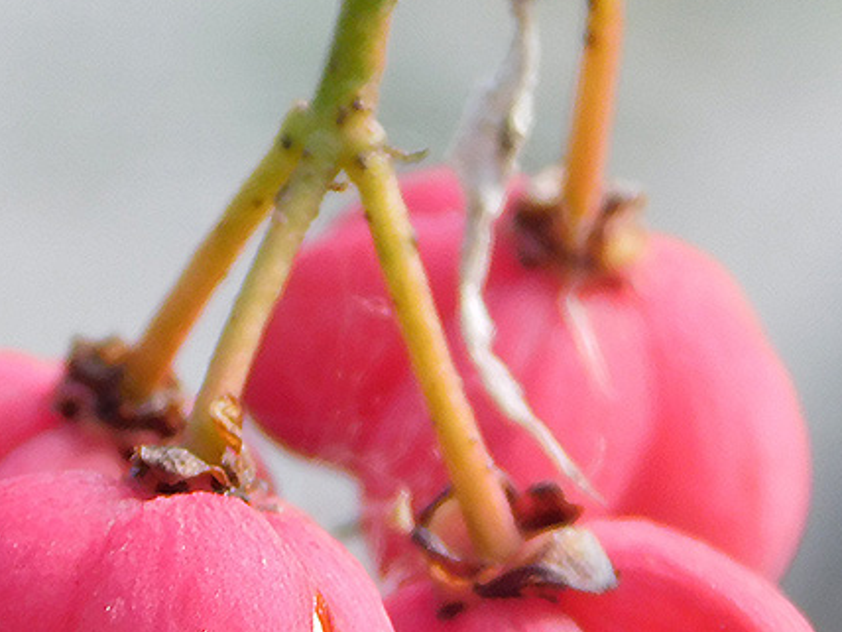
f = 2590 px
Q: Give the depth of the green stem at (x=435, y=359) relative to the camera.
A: 5.6cm.
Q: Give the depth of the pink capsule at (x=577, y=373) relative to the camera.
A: 6.5cm.
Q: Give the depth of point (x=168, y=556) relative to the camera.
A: 5.1cm.
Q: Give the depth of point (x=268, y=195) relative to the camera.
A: 5.7cm.
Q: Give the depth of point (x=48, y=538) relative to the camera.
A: 5.2cm.
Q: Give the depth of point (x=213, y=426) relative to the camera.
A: 5.5cm.
